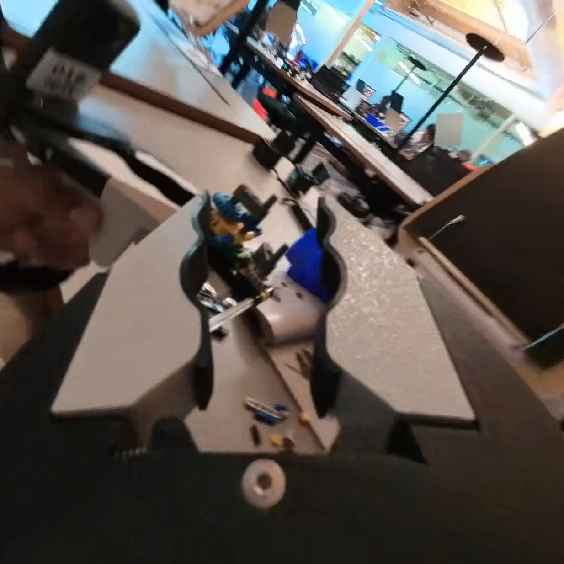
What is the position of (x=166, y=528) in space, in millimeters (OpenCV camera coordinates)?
(-15, 30, 50)

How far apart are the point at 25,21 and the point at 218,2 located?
0.74 metres

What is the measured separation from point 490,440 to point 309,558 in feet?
0.11

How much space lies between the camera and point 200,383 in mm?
76

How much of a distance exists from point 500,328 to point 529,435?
0.55 metres

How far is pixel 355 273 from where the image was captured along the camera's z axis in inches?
3.73

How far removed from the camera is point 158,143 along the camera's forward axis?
64.1 centimetres

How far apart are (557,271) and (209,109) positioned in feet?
2.60

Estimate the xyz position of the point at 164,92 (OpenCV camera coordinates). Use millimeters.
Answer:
(-267, -434, 767)

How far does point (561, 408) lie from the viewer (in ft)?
10.10

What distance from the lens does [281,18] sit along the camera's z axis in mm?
2506

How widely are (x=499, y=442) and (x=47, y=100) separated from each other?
0.29 metres

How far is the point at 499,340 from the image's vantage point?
54.4cm

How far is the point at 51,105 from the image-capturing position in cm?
21.6

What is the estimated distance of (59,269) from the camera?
0.24m

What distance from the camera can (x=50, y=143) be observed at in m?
0.18

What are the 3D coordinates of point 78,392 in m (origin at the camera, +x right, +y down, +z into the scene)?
(-0.036, 0.019, 0.067)
